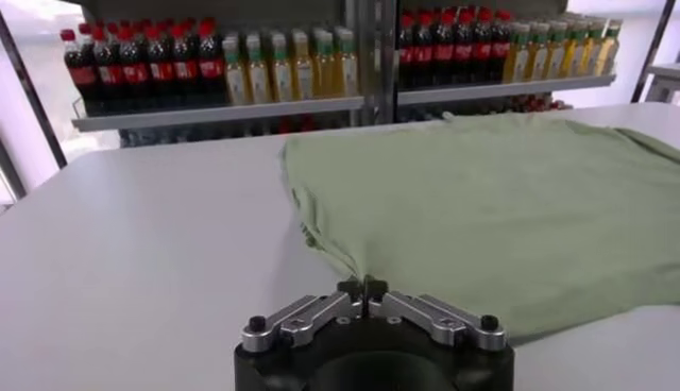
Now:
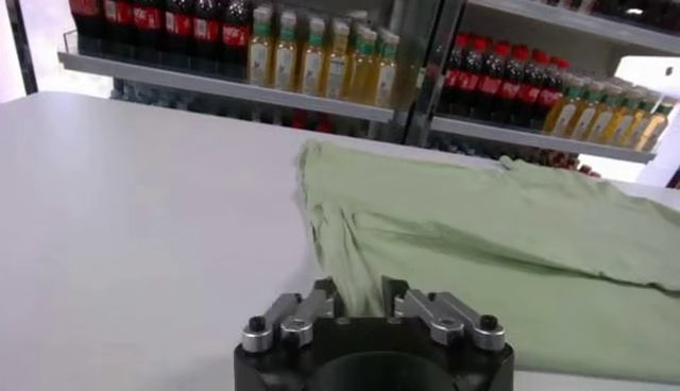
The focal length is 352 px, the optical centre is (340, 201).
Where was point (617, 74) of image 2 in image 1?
[569, 9]
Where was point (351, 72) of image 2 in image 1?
[317, 73]
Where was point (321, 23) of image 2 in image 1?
[281, 38]
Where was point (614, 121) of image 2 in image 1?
[568, 55]
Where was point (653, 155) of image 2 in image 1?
[614, 76]
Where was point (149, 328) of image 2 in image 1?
[200, 271]
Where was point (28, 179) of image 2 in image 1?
[101, 212]
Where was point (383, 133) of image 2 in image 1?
[362, 118]
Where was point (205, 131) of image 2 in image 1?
[205, 154]
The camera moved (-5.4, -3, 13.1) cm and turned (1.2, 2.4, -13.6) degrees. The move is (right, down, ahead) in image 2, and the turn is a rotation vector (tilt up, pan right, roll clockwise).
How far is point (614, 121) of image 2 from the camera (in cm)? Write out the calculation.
Same point in image 1: (568, 55)
Lens distortion: small
With the camera's turn undone = (568, 55) rotated by (-1.2, -2.4, 13.6) degrees = (572, 121)
Shift in x = 572 - 614 = -42 px
Pixels from centre = 572 - 340 = 232 px
Depth = (focal length * move right - pixels from centre * move ahead) / shift = (352 * (-5.4) - 232 * 13.1) / (-42) = (-1900.8 - 3039.2) / (-42) = -4940 / (-42) = 117.6 cm
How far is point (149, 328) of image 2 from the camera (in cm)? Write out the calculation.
Same point in image 1: (200, 271)
Lens distortion: small
With the camera's turn undone = (200, 271) rotated by (-1.2, -2.4, 13.6) degrees = (168, 243)
Shift in y = 243 - 328 = -85 px
Pixels from centre = 243 - 201 = 42 px
Depth = (focal length * move down - pixels from centre * move ahead) / shift = (352 * (-3) - 42 * 13.1) / (-85) = (-1056 - 550.2) / (-85) = -1606.2 / (-85) = 18.9 cm
